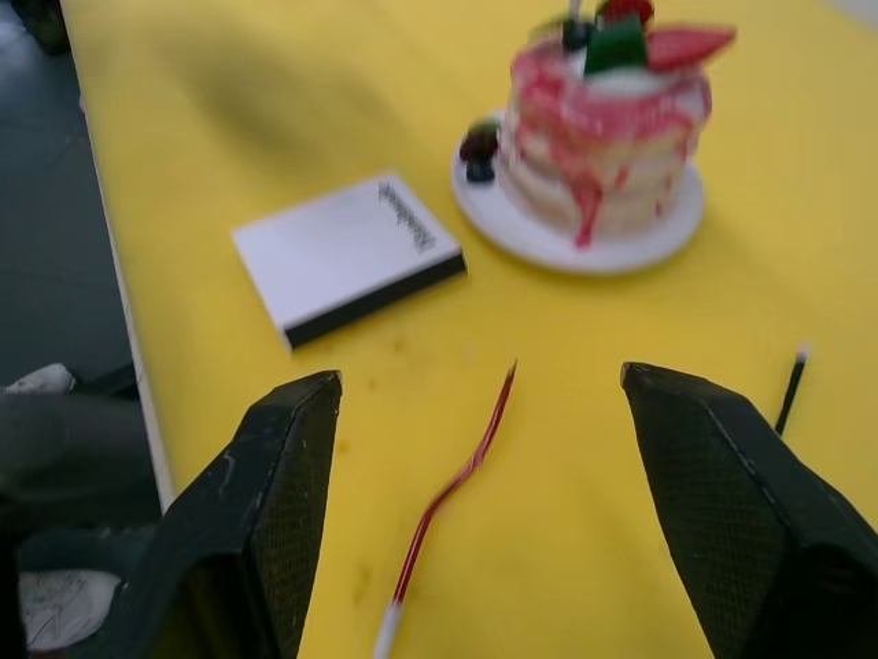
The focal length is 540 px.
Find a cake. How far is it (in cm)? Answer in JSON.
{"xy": [608, 110], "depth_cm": 20.0}
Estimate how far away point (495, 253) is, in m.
0.25
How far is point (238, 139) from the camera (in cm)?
30.2
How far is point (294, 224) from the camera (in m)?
0.25
